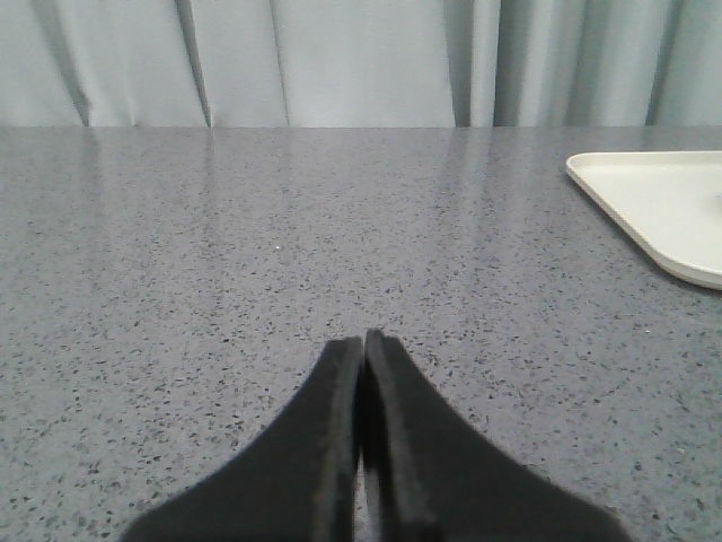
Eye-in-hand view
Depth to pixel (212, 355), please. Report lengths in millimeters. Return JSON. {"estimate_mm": 250}
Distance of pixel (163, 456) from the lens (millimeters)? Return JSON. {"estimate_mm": 197}
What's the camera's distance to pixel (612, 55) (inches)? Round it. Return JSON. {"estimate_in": 24}
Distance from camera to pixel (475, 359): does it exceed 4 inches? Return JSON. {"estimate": true}
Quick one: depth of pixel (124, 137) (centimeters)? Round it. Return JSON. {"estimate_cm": 60}
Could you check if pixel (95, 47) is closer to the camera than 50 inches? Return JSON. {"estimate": true}
